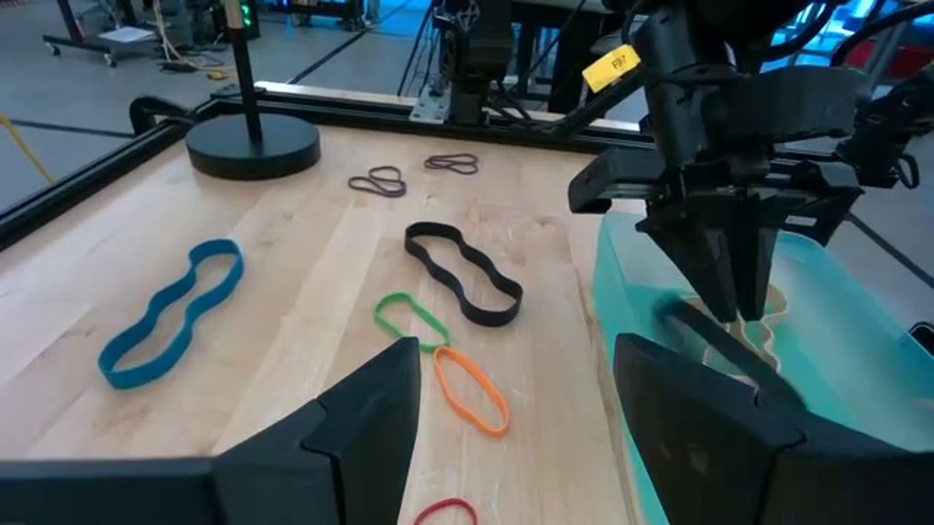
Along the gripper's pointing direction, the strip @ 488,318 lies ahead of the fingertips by 0.231 m.
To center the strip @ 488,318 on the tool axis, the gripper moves 0.002 m to the right and 0.105 m down.
